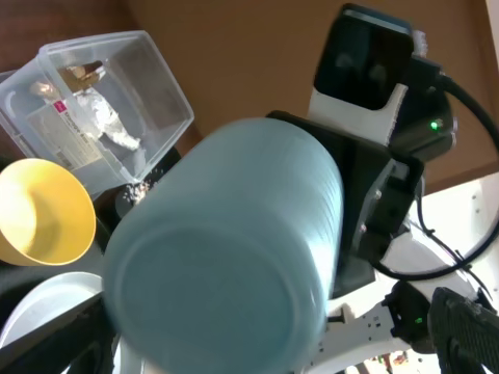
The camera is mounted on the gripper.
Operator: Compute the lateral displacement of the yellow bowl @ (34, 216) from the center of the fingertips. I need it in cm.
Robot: Left by 28.4 cm.
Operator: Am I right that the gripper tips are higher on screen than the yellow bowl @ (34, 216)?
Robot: No.
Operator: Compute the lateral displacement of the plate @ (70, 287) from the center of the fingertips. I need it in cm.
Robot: Left by 24.4 cm.
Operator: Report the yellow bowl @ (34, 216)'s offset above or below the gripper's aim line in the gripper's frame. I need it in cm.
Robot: Down by 13.1 cm.
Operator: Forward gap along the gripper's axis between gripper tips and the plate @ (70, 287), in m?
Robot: Approximately 0.231 m.
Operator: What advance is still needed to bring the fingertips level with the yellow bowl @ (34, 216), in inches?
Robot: Approximately 10.5 in.
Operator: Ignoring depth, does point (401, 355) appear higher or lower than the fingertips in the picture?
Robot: Lower.
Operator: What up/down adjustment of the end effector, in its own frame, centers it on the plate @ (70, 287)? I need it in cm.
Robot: Down by 20.6 cm.
